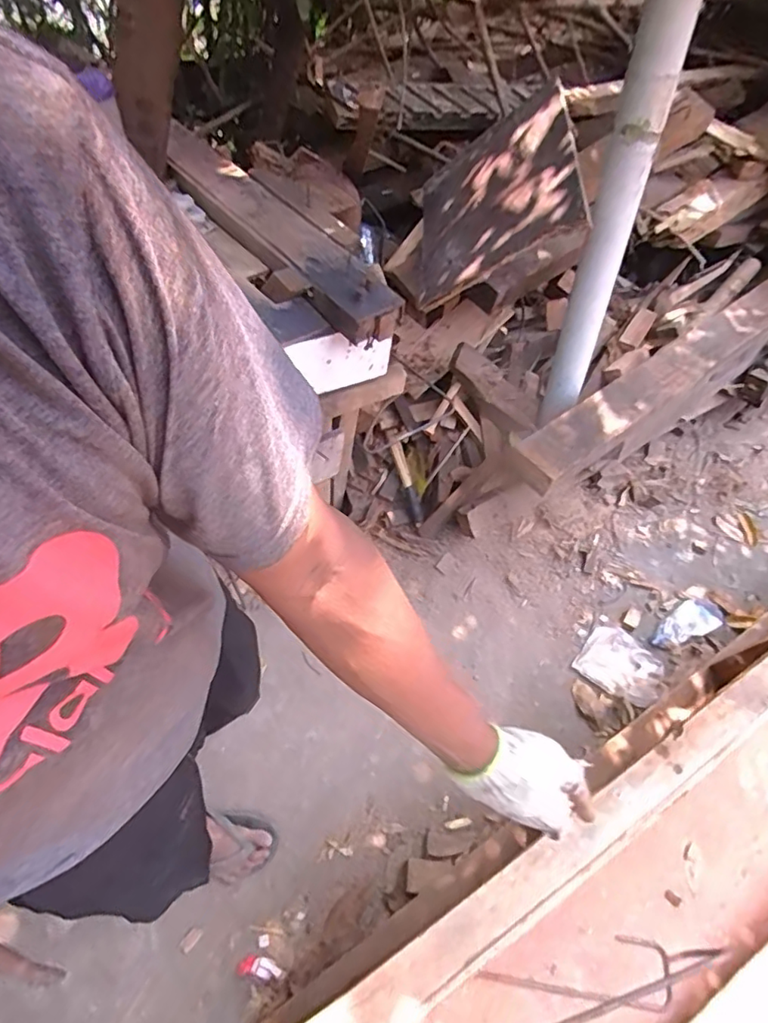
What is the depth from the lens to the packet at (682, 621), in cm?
153.9
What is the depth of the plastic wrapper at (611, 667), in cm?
144.5
